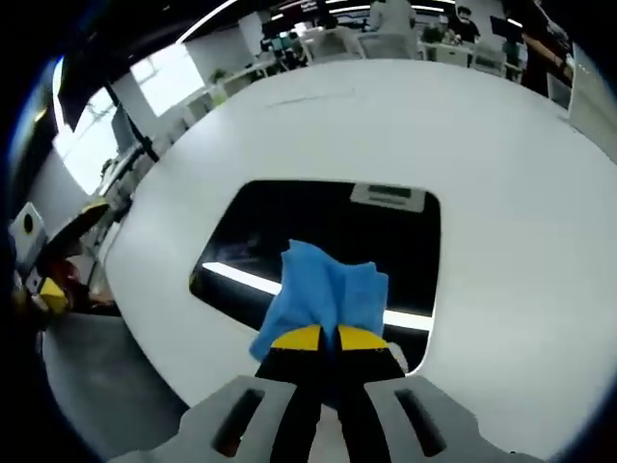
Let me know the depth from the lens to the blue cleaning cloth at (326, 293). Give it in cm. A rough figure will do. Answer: approximately 12 centimetres
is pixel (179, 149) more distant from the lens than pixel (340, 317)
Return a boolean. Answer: true
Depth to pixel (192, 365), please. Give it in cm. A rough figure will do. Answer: approximately 13 centimetres
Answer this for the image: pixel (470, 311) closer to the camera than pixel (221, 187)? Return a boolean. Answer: true
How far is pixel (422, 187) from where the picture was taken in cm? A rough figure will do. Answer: approximately 18 centimetres
